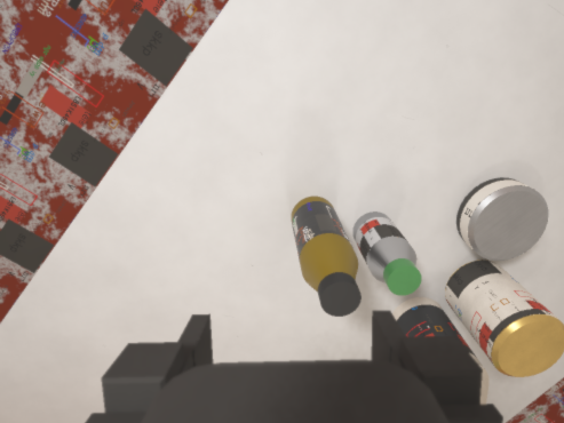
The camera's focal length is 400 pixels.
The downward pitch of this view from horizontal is 67 deg.
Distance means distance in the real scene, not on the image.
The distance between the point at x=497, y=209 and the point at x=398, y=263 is 135 millimetres.
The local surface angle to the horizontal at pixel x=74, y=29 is 0 deg.
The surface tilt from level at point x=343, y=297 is 0 deg.
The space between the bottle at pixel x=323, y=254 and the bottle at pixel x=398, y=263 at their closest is 22 millimetres.
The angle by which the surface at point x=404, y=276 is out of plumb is 90 deg.
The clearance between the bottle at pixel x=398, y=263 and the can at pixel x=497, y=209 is 69 millimetres.
